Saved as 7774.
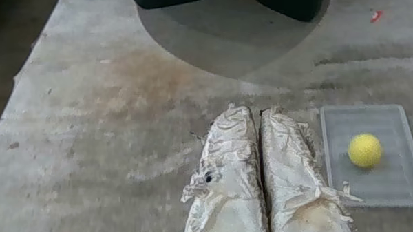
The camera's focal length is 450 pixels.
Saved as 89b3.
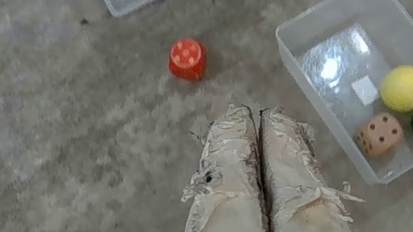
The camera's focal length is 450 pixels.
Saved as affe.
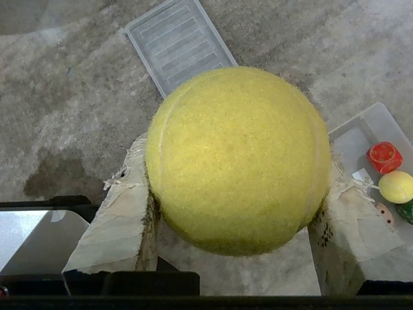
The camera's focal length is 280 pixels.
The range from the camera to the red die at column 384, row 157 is 548 mm.
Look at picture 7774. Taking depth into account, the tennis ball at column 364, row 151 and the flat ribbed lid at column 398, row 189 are 99 mm apart.
